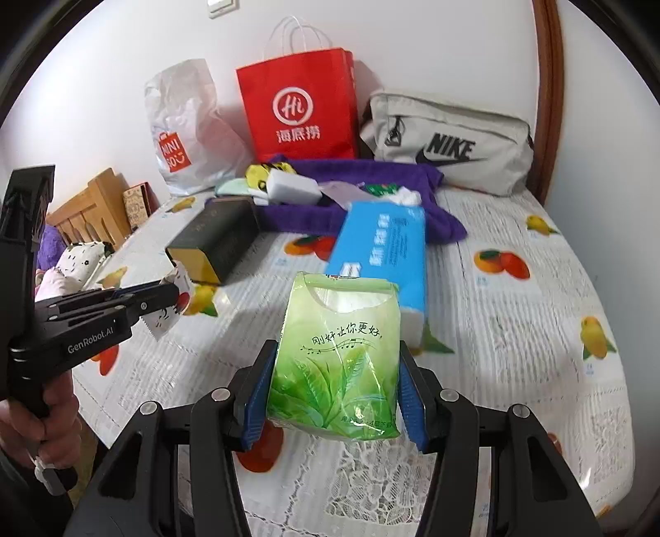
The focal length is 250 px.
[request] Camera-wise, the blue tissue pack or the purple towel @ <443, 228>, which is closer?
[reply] blue tissue pack
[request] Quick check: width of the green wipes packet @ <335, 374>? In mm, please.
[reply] 50
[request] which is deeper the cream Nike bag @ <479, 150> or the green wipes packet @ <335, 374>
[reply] cream Nike bag
